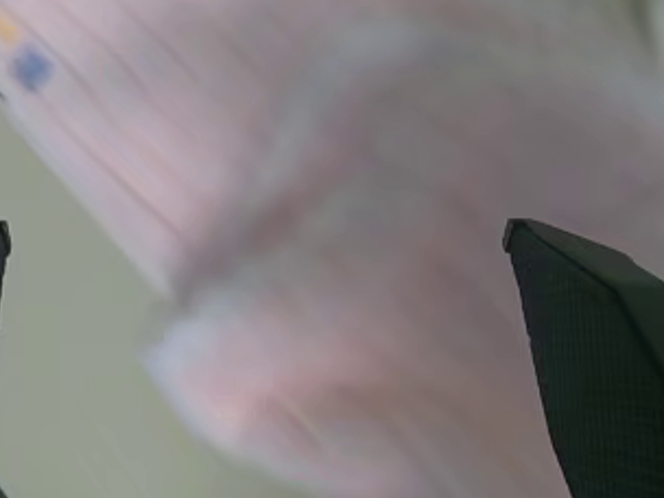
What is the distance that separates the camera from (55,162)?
0.28 m

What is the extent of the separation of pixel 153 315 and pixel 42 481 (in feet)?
0.26

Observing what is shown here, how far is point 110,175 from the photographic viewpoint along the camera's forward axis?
0.26 meters

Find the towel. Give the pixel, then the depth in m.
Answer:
[374,226], 0.224 m

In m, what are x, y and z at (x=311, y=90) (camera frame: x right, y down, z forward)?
(-0.006, -0.042, 0.226)

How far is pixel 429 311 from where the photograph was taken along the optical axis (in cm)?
22.0

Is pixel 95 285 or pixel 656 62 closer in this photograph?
pixel 656 62

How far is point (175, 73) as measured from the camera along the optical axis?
243mm

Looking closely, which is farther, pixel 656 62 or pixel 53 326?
pixel 53 326

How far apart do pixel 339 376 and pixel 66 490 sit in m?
0.11

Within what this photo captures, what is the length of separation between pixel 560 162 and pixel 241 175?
3.28 inches

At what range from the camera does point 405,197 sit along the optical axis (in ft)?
0.72

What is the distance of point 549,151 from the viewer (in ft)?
0.68

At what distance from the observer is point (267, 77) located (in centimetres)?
23.1

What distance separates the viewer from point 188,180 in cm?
24.6

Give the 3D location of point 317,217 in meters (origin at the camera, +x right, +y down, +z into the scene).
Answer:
(-0.004, -0.009, 0.230)

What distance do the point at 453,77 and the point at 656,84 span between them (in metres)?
0.04
